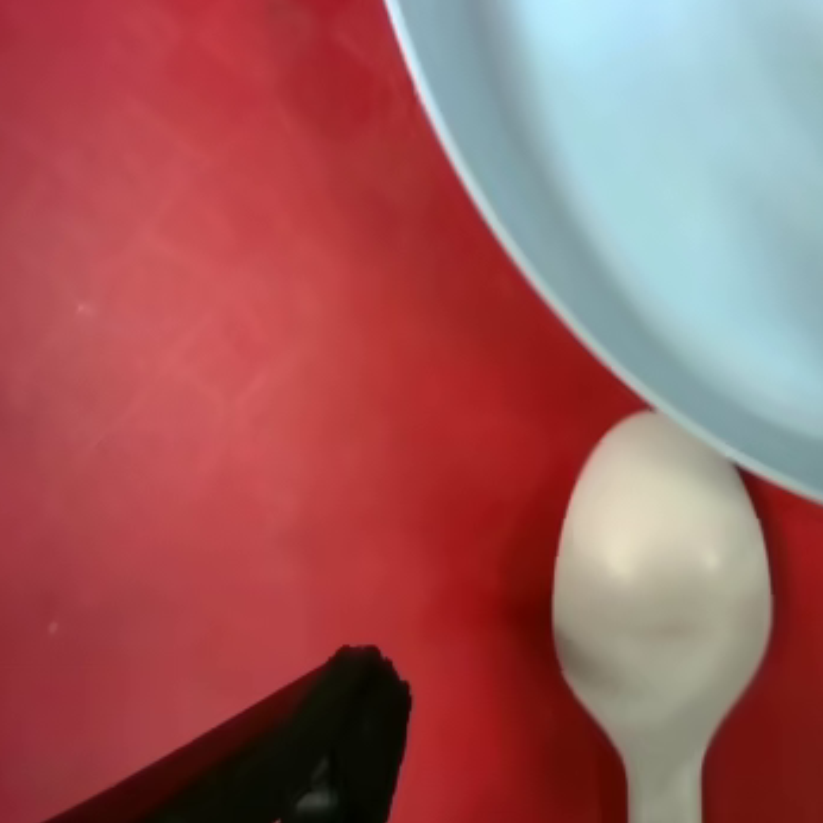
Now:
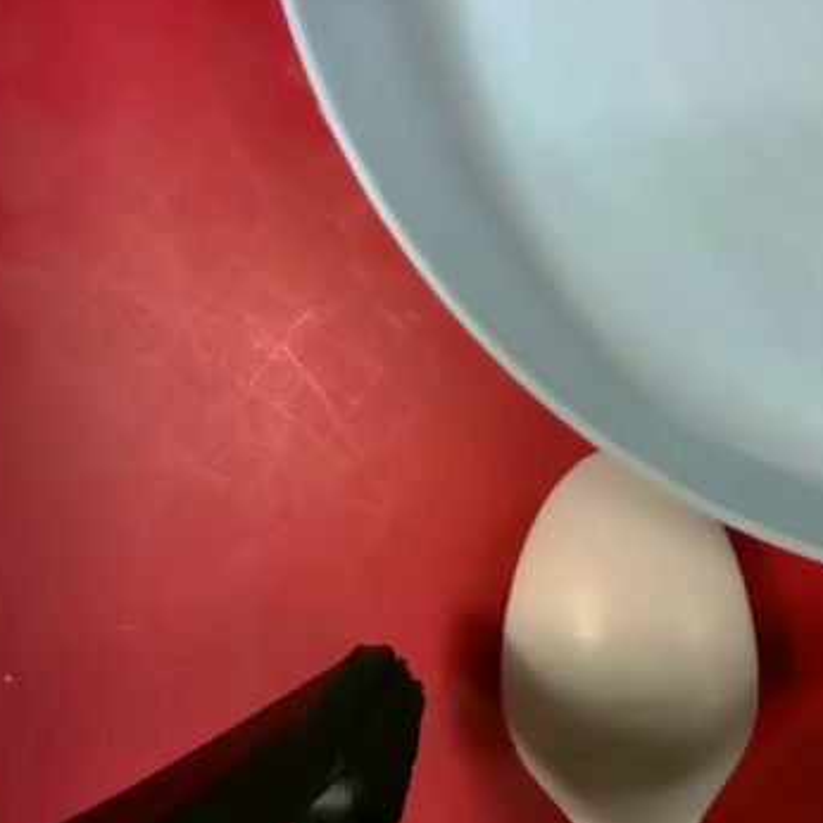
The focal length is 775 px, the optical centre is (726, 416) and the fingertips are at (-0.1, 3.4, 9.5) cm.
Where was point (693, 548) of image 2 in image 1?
[716, 496]
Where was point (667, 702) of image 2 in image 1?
[691, 626]
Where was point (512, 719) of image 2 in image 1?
[560, 648]
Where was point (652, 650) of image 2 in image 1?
[680, 583]
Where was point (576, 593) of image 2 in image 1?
[615, 537]
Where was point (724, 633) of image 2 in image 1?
[741, 569]
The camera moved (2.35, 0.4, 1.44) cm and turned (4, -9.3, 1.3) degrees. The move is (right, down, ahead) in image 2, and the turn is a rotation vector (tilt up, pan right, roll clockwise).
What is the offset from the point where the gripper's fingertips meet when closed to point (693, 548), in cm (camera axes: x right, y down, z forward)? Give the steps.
Match in image 1: (716, 496)
Lens distortion: small
Without the rotation = (716, 496) rotated by (-4, 9.3, -1.3) degrees = (846, 551)
Shift in x = 846 − 693 = 153 px
Pixels from centre = 846 − 726 = 120 px
Depth = (focal length × move right − pixels from centre × move ahead) / shift = (775 × 2.35 − 120 × 1.44) / 153 = (1821.25 − 172.8) / 153 = 1648.45 / 153 = 10.8 cm
Right of the camera = (x − centre x) × depth / focal length = (693 − 726) × 10.8 / 775 = -0.5 cm
Down from the camera = (y − centre y) × depth / focal length = (548 − 416) × 10.8 / 775 = 1.8 cm
Offset = (right, down, depth) − fingertips = (-0.5, 1.8, 10.8) − (-0.1, 3.4, 9.5) = (-0.4, -1.6, 1.3) cm
If I closed now, would that point be between the fingertips? no
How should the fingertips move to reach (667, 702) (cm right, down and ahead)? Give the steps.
Match in image 1: (691, 626)
Lens distortion: small
Without the rotation = (691, 626) rotated by (-4, 9.3, -1.3) degrees = (823, 686)
Shift in x = 823 − 667 = 156 px
Pixels from centre = 823 − 726 = 97 px
Depth = (focal length × move right − pixels from centre × move ahead) / shift = (775 × 2.35 − 97 × 1.44) / 156 = (1821.25 − 139.68) / 156 = 1681.57 / 156 = 10.8 cm
Right of the camera = (x − centre x) × depth / focal length = (667 − 726) × 10.8 / 775 = -0.8 cm
Down from the camera = (y − centre y) × depth / focal length = (702 − 416) × 10.8 / 775 = 4.0 cm
Offset = (right, down, depth) − fingertips = (-0.8, 4.0, 10.8) − (-0.1, 3.4, 9.5) = (-0.7, 0.6, 1.3) cm
If I closed now, would that point be between the fingertips? maybe
